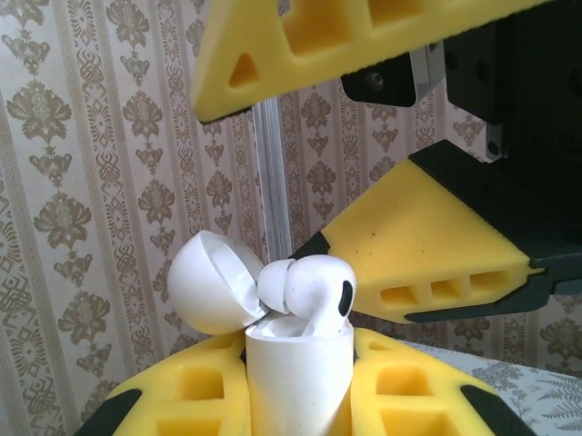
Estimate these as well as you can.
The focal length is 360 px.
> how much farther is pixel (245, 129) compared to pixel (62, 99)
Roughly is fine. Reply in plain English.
Approximately 11 inches.
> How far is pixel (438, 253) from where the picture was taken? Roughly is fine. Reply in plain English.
Depth: 4 inches.
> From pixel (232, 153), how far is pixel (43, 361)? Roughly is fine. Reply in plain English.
Roughly 18 inches in a straight line.
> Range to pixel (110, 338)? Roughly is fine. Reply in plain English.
The depth is 20 inches.
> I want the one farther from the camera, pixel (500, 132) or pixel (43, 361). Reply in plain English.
I'd go with pixel (43, 361).
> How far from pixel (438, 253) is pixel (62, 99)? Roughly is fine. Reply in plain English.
Around 20 inches, point to point.
